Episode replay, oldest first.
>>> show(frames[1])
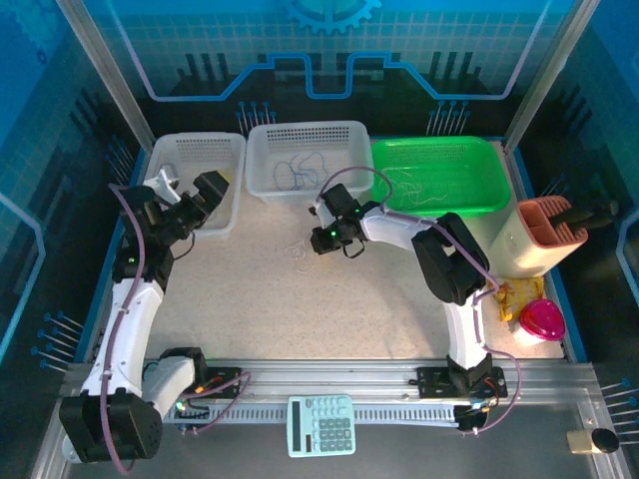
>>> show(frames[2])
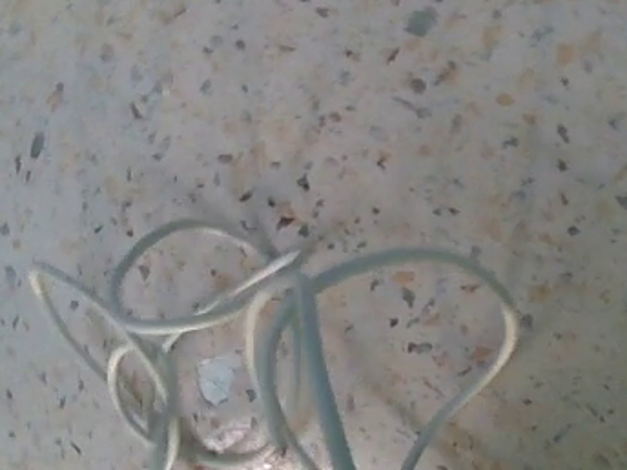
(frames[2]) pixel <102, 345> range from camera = 14.4 centimetres
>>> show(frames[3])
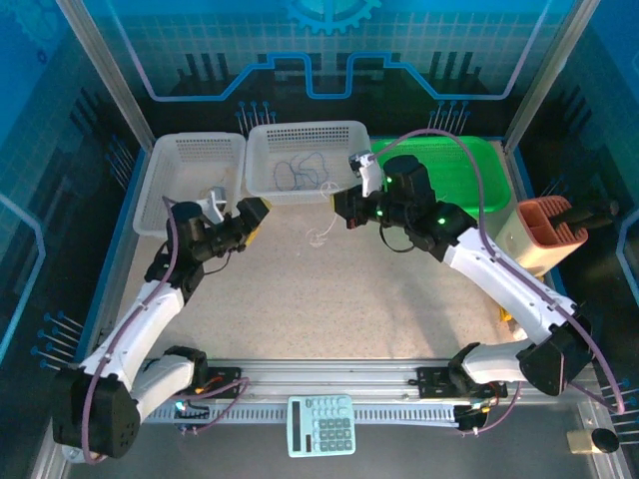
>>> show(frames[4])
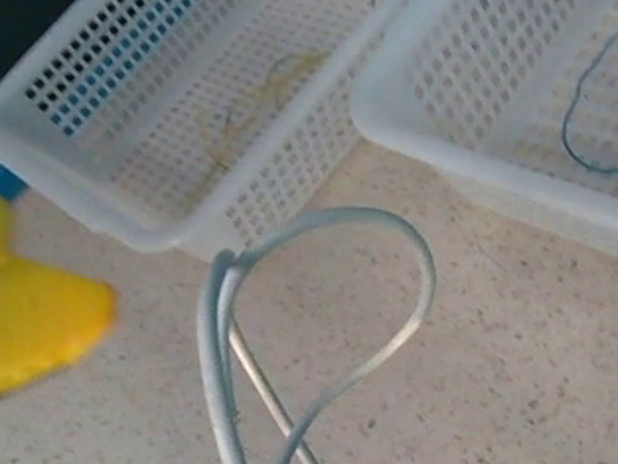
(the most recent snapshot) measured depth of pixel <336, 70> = 43.9 centimetres
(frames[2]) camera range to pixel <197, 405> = 13.2 centimetres
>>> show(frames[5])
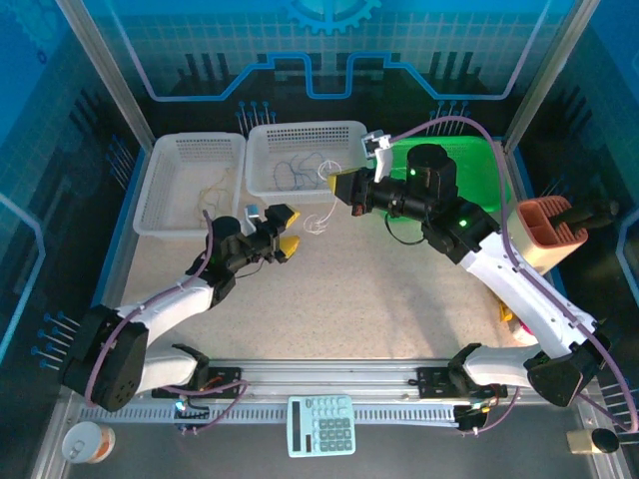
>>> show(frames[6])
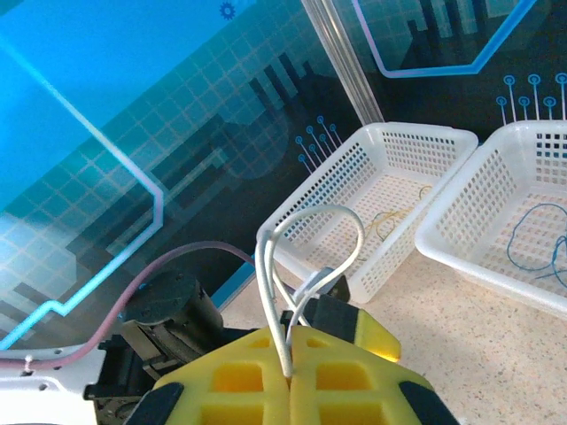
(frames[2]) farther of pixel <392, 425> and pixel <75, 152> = Pixel <75, 152>
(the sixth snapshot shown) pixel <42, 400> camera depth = 28.1 centimetres
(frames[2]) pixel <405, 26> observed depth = 11.4 centimetres
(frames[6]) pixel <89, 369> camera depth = 29.8 centimetres
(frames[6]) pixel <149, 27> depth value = 58.6 centimetres
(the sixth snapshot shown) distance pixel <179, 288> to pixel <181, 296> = 1.0 centimetres
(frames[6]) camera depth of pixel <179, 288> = 27.2 centimetres
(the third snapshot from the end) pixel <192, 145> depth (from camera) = 60.2 centimetres
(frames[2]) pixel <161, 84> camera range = 13.8 centimetres
